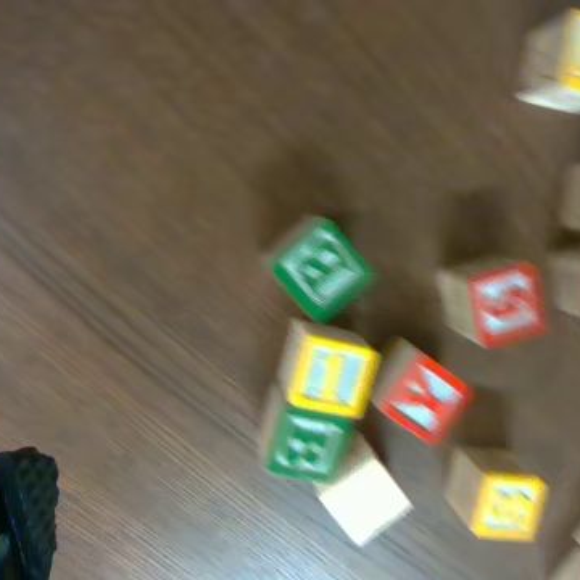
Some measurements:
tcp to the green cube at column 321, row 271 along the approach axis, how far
11.8 cm
